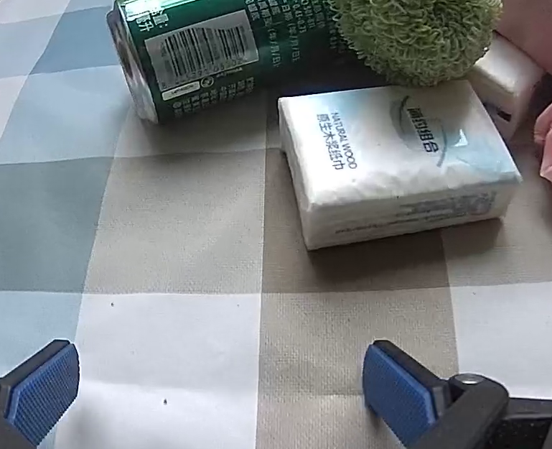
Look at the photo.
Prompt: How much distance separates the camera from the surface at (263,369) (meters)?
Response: 0.160 meters

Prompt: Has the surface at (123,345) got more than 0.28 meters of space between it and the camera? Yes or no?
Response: no

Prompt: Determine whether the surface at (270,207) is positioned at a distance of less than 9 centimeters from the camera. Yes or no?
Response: no

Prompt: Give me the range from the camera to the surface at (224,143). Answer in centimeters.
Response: 21.2 centimeters

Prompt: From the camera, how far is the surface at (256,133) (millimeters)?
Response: 213 millimeters

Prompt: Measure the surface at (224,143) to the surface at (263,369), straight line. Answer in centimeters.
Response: 9.4 centimeters

